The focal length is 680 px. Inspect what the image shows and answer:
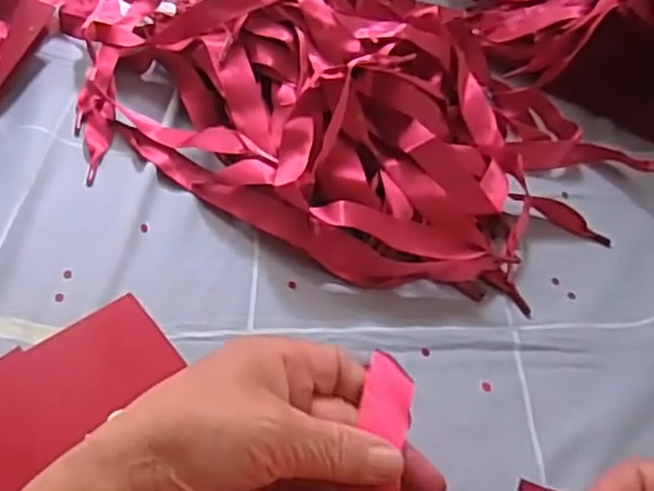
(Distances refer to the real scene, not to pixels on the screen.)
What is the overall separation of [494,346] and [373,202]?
0.11 m

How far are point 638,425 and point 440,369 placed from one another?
0.382 ft

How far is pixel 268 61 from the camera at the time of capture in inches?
19.12

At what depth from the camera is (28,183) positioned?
425 millimetres

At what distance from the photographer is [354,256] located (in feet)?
1.48

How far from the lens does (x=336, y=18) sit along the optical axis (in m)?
0.49

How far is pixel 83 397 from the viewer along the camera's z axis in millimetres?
347

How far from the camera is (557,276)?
511mm

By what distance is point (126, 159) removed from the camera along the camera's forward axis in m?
0.47

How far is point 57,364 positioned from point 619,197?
1.440ft

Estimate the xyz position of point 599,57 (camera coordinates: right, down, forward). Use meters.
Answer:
(0.241, -0.177, 0.667)

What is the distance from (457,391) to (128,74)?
0.33 meters

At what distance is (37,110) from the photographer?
47.3 centimetres

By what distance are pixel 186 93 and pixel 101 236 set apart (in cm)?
14.7

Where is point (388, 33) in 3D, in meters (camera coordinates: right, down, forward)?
(0.044, -0.163, 0.518)

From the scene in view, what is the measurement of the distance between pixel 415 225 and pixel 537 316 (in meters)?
0.10

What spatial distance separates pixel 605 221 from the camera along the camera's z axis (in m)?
0.56

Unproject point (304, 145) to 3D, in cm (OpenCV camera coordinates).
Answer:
(-1.7, -6.6, 44.4)
